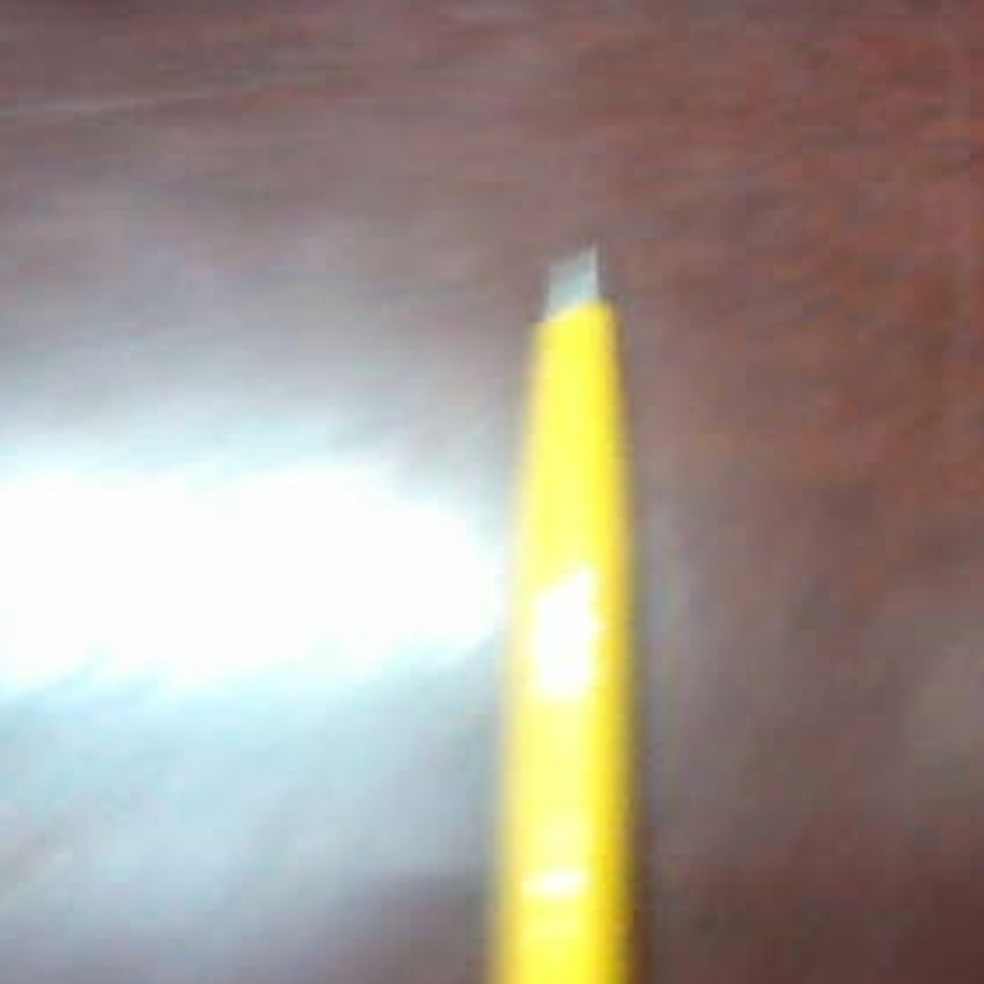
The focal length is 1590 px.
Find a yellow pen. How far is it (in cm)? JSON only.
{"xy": [558, 852], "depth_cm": 13.0}
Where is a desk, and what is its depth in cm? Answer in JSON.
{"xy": [915, 183], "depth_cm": 15.4}
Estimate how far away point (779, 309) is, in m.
0.150
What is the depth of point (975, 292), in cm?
15.1
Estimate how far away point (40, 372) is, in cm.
14.6
